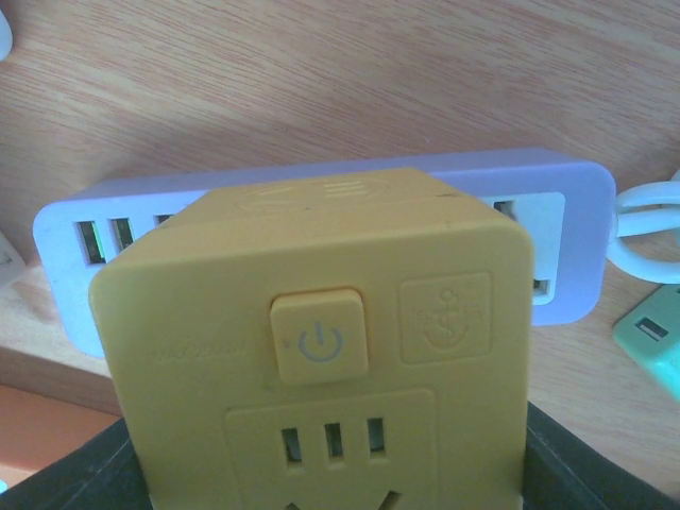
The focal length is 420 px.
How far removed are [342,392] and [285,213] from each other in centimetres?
3.1

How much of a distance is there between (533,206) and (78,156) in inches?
5.49

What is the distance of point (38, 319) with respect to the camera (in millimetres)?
153

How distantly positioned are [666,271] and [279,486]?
0.136 meters

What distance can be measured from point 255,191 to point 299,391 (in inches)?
2.01

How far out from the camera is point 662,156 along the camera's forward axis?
0.138 meters

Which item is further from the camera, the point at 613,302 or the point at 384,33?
the point at 613,302

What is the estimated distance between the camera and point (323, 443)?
0.210 feet

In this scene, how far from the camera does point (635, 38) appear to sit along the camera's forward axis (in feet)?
0.414

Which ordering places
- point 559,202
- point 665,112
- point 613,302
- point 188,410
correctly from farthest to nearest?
point 613,302 > point 665,112 > point 559,202 > point 188,410

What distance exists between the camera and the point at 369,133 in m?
0.134

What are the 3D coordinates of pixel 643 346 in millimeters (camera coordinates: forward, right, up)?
(144, 107, -33)

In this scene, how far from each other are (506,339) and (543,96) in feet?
0.336

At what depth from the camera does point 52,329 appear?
0.155 metres

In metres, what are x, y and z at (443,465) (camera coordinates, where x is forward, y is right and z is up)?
(0.067, 0.017, -0.035)

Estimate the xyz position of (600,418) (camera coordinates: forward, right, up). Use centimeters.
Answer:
(17.5, 11.2, -7.0)

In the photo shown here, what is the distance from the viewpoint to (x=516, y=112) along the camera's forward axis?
133 millimetres

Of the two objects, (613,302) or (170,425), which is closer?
(170,425)

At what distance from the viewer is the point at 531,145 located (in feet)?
0.447

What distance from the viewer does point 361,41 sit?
0.409 ft

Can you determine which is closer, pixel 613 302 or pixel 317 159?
pixel 317 159

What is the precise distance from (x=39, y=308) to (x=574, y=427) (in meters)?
0.219

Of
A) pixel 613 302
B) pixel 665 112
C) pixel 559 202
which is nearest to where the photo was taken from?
pixel 559 202
